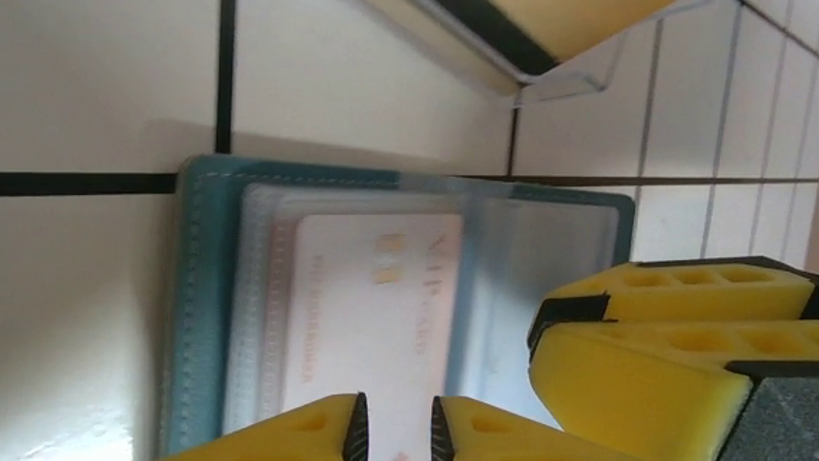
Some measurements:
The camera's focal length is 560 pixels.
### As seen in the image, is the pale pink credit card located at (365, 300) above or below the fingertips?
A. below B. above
B

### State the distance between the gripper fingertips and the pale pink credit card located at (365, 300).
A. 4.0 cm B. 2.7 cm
A

